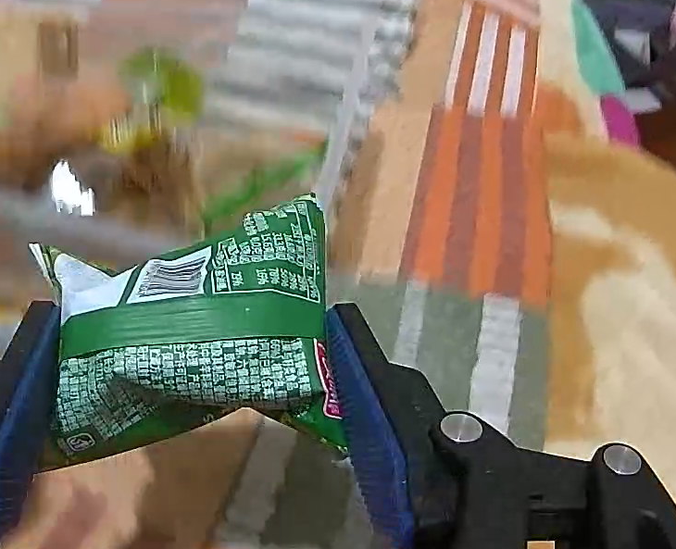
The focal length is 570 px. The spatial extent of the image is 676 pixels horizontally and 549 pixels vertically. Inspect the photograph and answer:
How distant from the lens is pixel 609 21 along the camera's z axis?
122.3cm

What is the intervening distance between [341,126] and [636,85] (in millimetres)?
1337

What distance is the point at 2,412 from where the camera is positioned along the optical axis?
7.3 cm

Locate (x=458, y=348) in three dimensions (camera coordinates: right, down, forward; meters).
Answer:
(0.048, 0.030, 0.222)

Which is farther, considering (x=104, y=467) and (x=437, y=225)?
(x=437, y=225)

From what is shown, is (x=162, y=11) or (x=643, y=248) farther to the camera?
(x=162, y=11)

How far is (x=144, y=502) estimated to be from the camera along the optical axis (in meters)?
0.174

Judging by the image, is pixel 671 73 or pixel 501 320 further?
pixel 671 73

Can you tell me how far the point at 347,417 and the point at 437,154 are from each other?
0.217 meters

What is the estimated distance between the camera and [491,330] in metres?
0.228

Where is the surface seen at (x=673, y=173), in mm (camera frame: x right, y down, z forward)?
(225, -53, 327)

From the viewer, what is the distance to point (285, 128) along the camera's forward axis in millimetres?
310

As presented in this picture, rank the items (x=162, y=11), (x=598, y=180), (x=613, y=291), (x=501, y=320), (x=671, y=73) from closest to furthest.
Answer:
(x=501, y=320) → (x=613, y=291) → (x=598, y=180) → (x=162, y=11) → (x=671, y=73)

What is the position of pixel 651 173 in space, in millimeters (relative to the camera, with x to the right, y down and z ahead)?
(201, -52, 319)

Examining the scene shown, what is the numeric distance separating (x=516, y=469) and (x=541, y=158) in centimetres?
26.2

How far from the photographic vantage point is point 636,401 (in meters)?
0.223

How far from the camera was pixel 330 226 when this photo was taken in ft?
0.862

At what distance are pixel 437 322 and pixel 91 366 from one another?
15.7 centimetres

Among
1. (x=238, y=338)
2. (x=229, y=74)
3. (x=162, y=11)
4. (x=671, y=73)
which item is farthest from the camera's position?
(x=671, y=73)

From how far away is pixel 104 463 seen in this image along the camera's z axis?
0.181 m

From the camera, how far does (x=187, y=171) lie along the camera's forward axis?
7.11 inches

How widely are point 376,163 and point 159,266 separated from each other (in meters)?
0.195

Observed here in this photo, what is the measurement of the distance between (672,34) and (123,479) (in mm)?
1489
